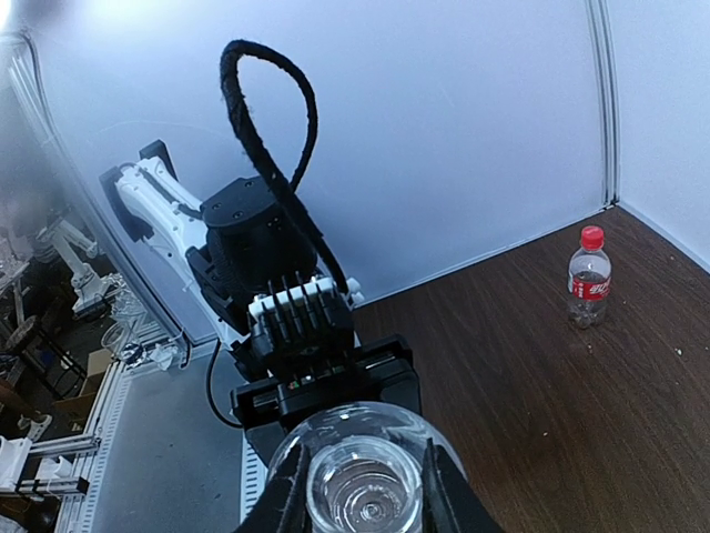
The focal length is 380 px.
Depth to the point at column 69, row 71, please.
About 43.1 centimeters.
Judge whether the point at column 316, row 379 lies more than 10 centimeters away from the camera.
Yes.
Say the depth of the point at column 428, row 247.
About 72.1 centimeters.
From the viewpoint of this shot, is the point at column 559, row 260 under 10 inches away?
No.
